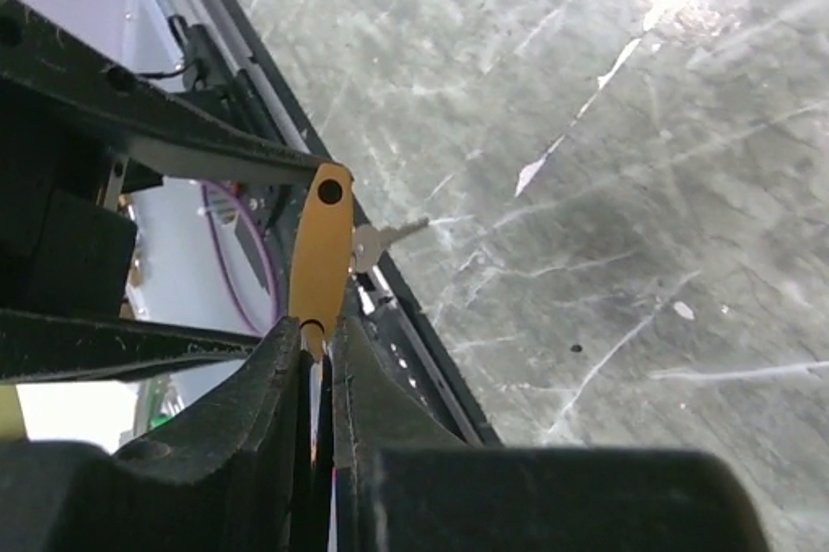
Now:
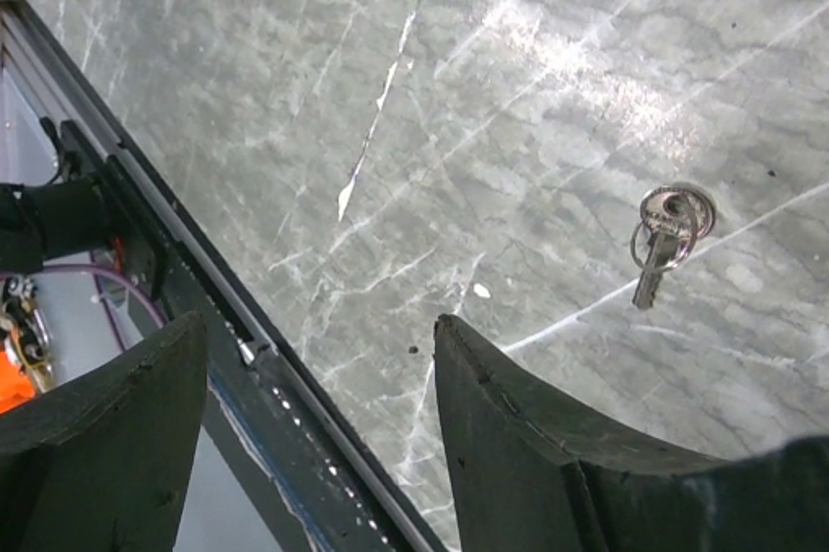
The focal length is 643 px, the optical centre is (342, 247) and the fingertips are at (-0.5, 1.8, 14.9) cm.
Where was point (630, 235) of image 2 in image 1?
out of view
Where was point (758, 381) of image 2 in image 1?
out of view
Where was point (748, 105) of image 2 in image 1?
out of view
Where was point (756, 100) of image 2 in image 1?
out of view
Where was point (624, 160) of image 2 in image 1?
out of view
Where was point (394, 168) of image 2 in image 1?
[603, 156]
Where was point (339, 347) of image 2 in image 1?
[482, 324]
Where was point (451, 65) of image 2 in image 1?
[716, 58]
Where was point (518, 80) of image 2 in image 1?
[810, 93]
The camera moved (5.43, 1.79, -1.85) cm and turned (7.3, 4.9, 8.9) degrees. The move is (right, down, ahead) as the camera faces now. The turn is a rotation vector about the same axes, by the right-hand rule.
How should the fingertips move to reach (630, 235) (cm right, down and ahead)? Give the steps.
Same point in image 1: out of view, so can't triangulate
Depth ~ 20.8 cm
Right of the camera = (x - centre x) * depth / focal length = (630 - 342) * 20.8 / 643 = 9.3 cm
Down from the camera = (y - centre y) * depth / focal length = (235 - 247) * 20.8 / 643 = -0.4 cm
Offset = (right, down, depth) - fingertips = (9.3, -0.4, 20.8) - (-0.5, 1.8, 14.9) = (9.8, -2.2, 5.9) cm
Would closing now pinch that exact spot? no
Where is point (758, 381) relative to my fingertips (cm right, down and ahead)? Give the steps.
Same point in image 1: out of view, so can't triangulate
Depth ~ 18.8 cm
Right of the camera ~ 12.3 cm
Down from the camera ~ 4.0 cm
Offset = (right, down, depth) - fingertips = (12.3, 4.0, 18.8) - (-0.5, 1.8, 14.9) = (12.8, 2.2, 3.9) cm
Would closing now pinch that exact spot? no
